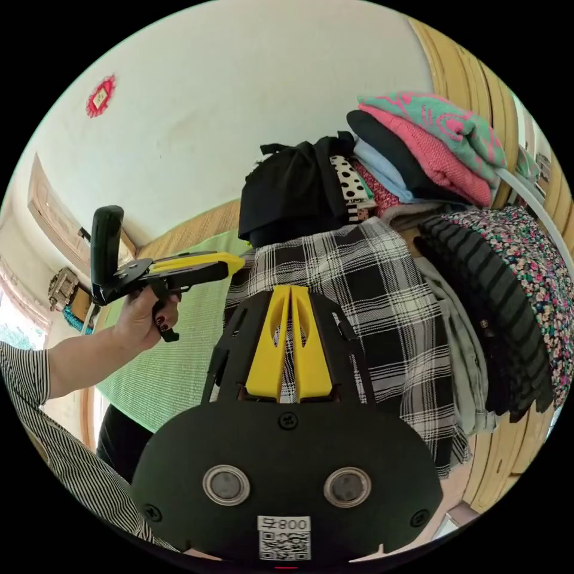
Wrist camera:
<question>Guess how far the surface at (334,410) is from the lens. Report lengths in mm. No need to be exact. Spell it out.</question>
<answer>Forty-eight millimetres.</answer>
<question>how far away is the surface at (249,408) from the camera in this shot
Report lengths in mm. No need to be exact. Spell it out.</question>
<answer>Forty-eight millimetres.</answer>
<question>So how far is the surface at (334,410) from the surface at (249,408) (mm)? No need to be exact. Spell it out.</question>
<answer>Twenty-eight millimetres.</answer>
